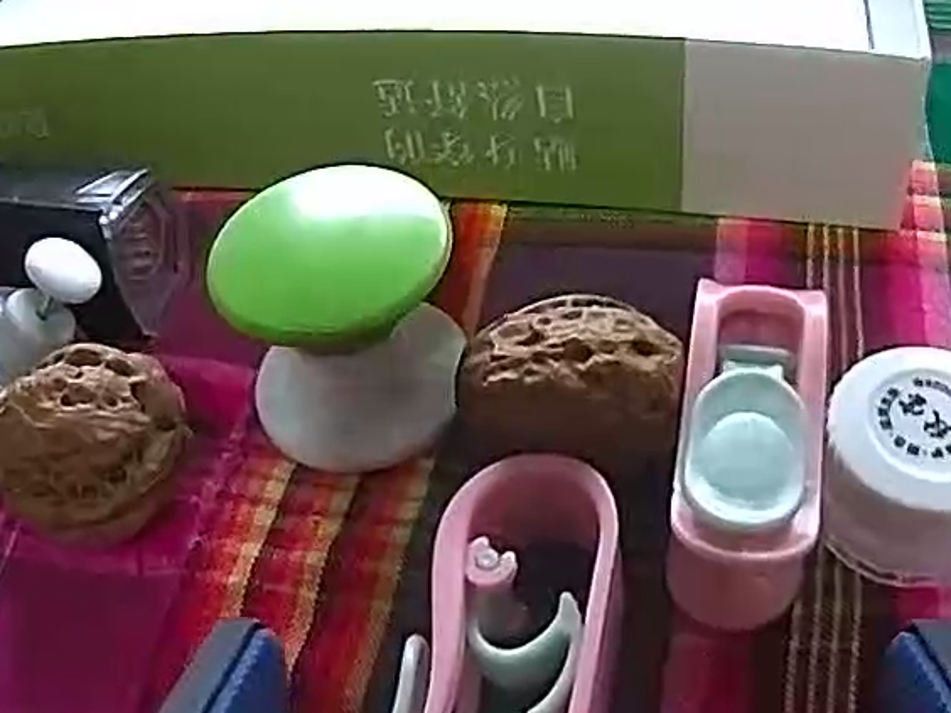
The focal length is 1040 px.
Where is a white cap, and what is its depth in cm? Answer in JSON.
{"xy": [924, 466], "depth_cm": 12.1}
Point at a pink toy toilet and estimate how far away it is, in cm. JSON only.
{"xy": [752, 457], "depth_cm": 11.9}
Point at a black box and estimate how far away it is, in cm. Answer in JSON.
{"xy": [19, 238], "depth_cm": 15.6}
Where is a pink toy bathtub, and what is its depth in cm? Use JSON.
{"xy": [508, 659], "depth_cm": 11.4}
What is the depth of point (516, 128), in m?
0.167
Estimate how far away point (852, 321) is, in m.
0.160
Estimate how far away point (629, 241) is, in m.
0.173
